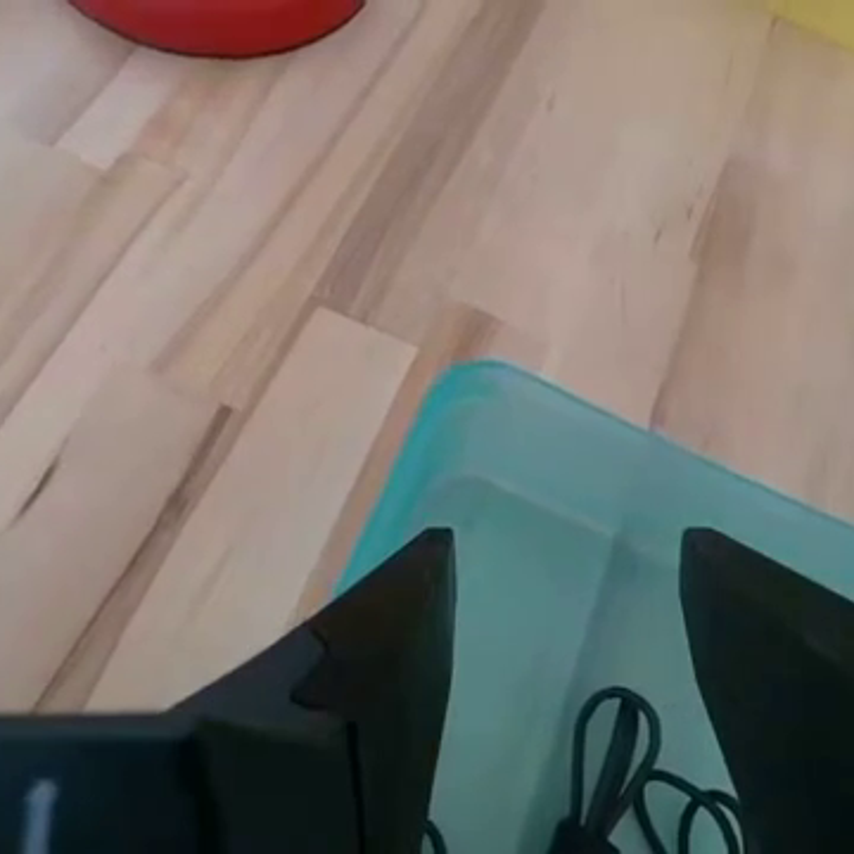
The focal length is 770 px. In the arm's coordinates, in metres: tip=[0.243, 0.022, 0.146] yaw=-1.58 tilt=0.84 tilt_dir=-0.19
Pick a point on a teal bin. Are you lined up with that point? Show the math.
Teal bin: at (563, 489)
Going straight down, the gripper lands at: (442, 711)
Gap right in the image ≈ 0.039 m
Gap up in the image ≈ 0.075 m
Image right, in the arm's axes = (cos(yaw), sin(yaw)) = (cos(-1.58), sin(-1.58)) = (-0.009, -1.000)
Image up, in the arm's axes = (-sin(yaw), cos(yaw)) = (1.000, -0.009)
Move = gap right * image right + gap up * image up = 0.039 * (-0.009, -1.000) + 0.075 * (1.000, -0.009) = (0.075, -0.040) m
Target = tip + move = (0.243, 0.022) + (0.075, -0.040) = (0.318, -0.018) m
Distance to move = sqrt(0.075^2 + (-0.040)^2) = 0.085 m
Lined up (within 0.02 m)? 0.085 >= 0.02, so no
